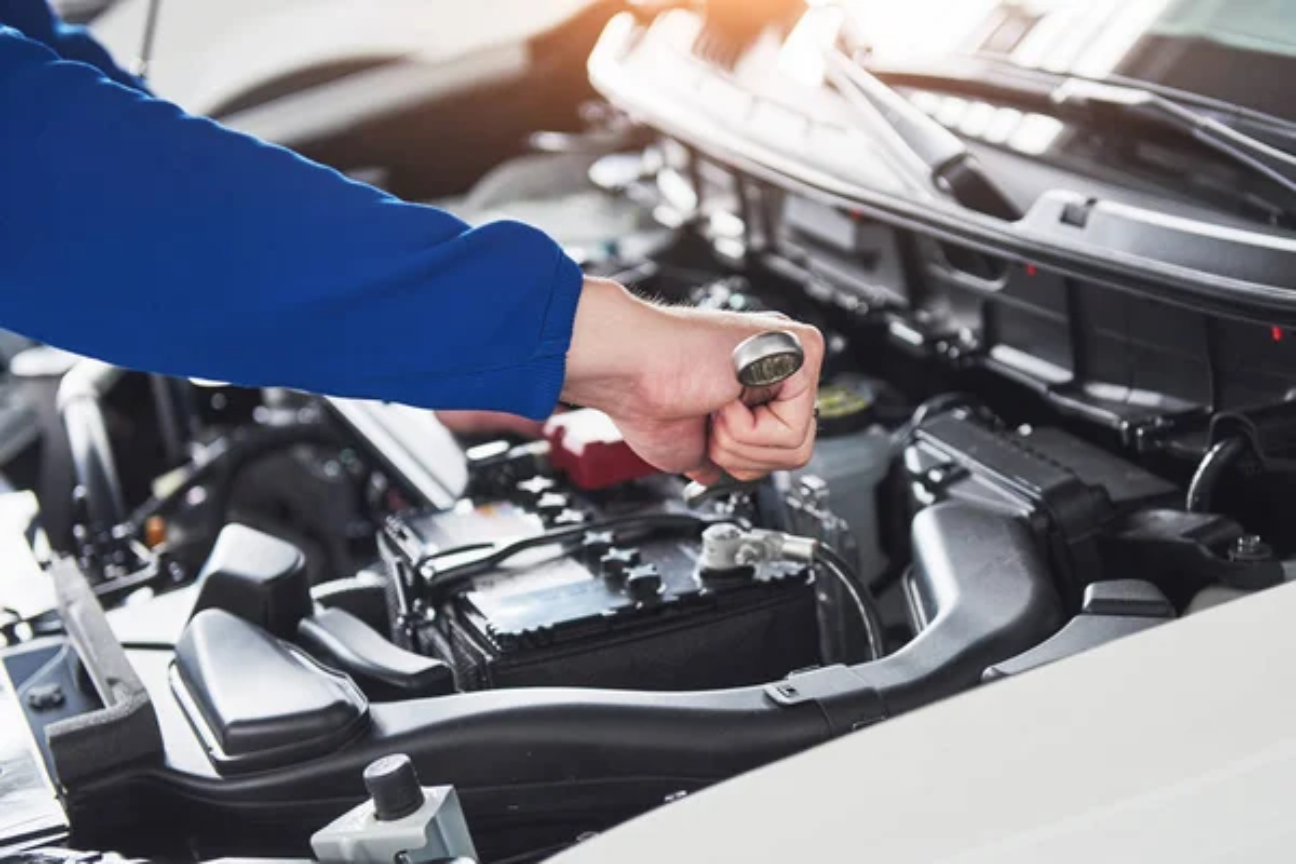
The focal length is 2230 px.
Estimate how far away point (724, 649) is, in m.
1.198
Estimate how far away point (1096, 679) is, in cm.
97.2
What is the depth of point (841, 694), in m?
1.079
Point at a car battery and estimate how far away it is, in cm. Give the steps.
Location: (599, 603)
Edges: (392, 573), (815, 633)
Size in pixels = sqrt((815 - 392)^2 + (633 - 573)^2) = 427 px
Actual size: about 23.0 cm
Depth = focal length * actual size / size in pixels = 2230 * 23.0 / 427 = 120.1 cm
